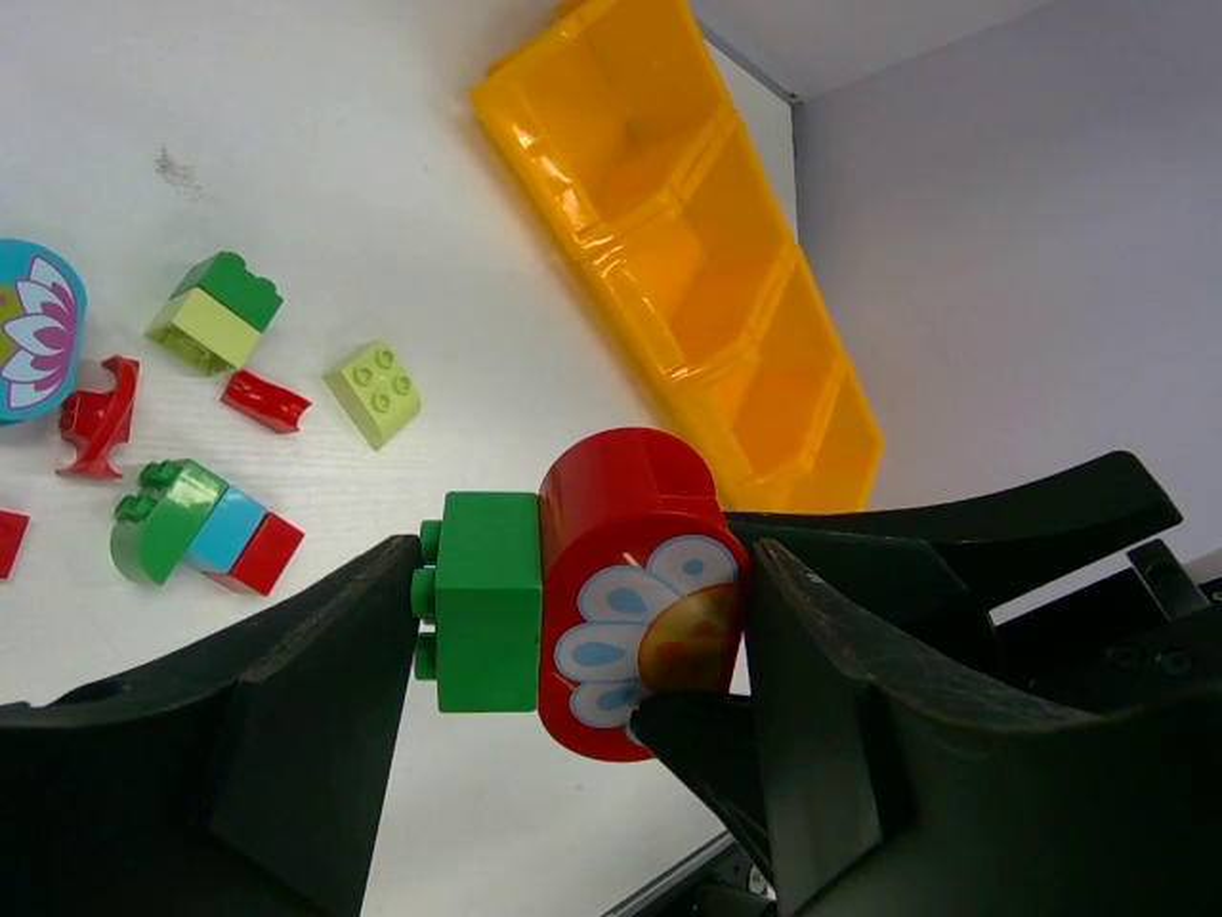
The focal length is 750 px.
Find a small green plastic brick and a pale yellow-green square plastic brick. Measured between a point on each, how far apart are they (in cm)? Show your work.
Small green plastic brick: at (249, 295), depth ≈ 31.4 cm
Pale yellow-green square plastic brick: at (371, 386), depth ≈ 37.1 cm
Difference across the image ≈ 4.7 cm
Depth difference = 37.1 − 31.4 = 5.7 cm
Distance = √(difference across the image² + depth difference²) = √(4.7² + 5.7²) = 7.4 cm
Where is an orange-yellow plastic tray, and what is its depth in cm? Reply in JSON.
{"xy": [617, 125], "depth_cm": 56.0}
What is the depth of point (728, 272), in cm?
61.1
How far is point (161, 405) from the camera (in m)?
0.314
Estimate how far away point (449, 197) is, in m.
0.436
